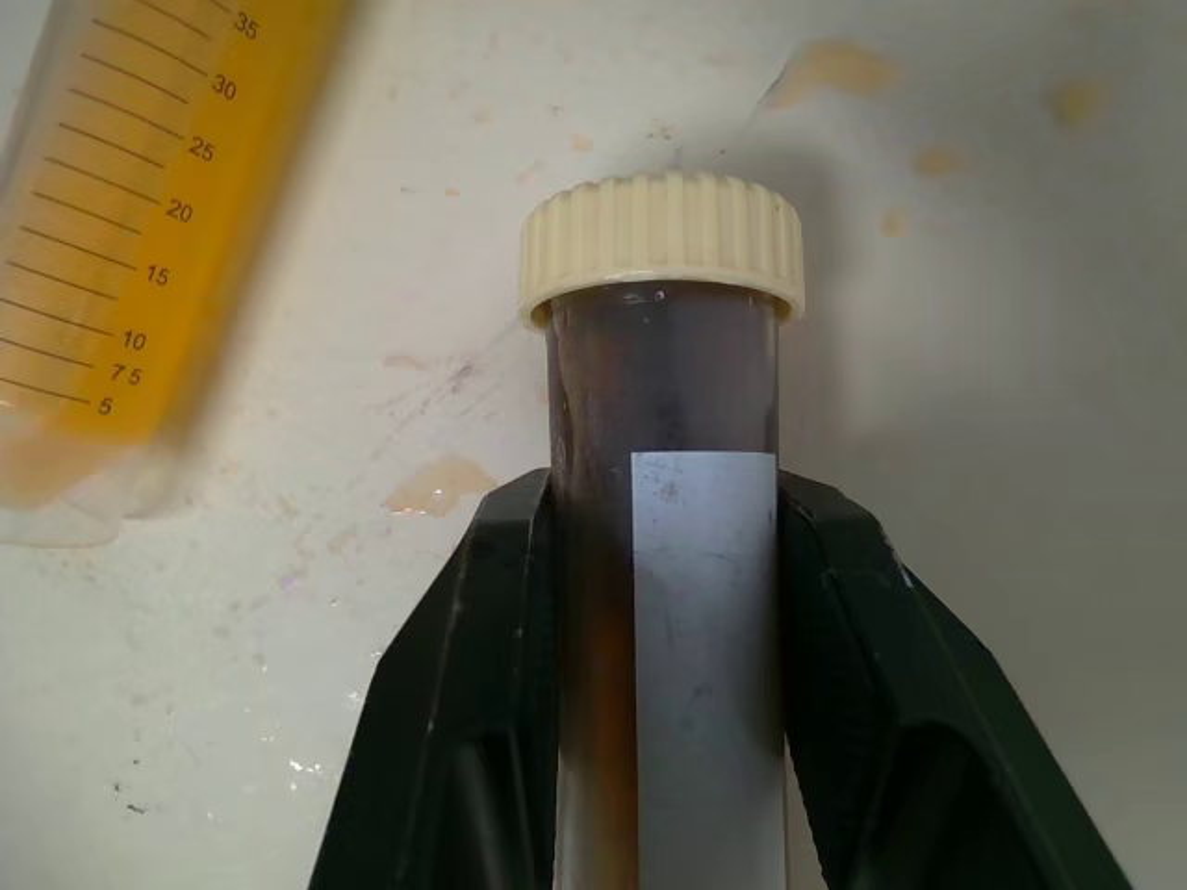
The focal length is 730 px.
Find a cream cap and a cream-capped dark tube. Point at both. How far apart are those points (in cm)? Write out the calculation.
Cream cap: at (670, 227), depth ≈ 7.6 cm
Cream-capped dark tube: at (661, 279), depth ≈ 7.7 cm
Gap in the image plane ≈ 0.5 cm
Depth gap = 7.7 − 7.6 = 0.1 cm
Total distance = √(gap in the image plane² + depth gap²) = √(0.5² + 0.1²) = 0.5 cm
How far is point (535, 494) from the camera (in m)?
0.086
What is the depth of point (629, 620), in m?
0.075
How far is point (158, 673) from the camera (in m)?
0.117
